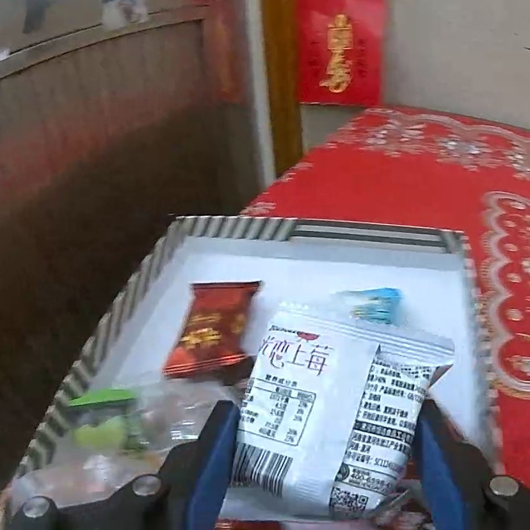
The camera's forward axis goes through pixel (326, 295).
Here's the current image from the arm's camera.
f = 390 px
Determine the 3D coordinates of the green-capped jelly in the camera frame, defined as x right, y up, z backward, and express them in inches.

-4.2, -2.1, -6.6

